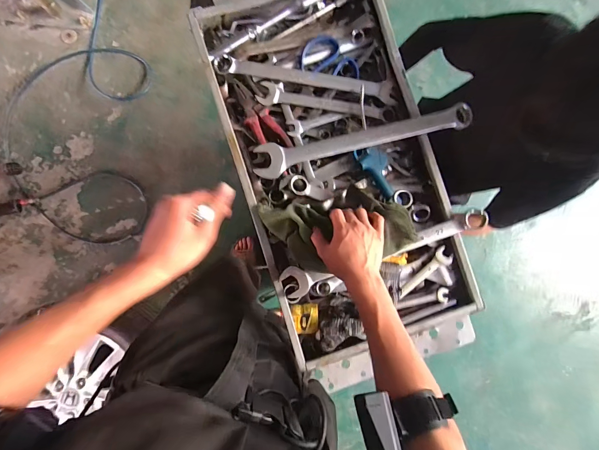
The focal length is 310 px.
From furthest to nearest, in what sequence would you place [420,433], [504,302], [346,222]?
[504,302] → [346,222] → [420,433]

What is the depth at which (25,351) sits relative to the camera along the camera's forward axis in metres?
0.266

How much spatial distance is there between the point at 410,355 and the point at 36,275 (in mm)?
1413

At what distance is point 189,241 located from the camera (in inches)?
13.37

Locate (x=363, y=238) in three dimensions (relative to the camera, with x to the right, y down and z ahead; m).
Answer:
(0.094, 0.020, 0.455)

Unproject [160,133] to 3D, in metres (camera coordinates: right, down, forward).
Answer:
(-0.577, -0.378, 1.292)

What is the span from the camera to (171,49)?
4.184 feet

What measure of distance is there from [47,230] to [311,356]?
3.881 ft

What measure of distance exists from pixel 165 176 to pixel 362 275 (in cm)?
112.5

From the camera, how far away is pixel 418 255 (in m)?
0.579

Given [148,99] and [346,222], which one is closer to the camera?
[346,222]

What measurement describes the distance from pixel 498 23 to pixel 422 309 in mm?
654

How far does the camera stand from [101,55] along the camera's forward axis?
123.3cm

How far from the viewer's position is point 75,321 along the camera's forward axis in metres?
0.288

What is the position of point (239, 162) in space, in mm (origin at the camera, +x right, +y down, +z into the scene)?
(-103, -106, 533)

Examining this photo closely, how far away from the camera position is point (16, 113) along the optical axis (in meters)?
1.205

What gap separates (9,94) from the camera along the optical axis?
120.3cm

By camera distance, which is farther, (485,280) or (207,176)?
(485,280)

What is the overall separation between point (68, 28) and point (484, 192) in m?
1.623

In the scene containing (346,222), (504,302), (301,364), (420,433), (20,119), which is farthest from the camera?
(504,302)

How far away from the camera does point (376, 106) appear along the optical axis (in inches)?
23.46

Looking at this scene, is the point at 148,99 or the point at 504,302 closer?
the point at 148,99

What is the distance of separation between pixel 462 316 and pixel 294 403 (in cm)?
38.4
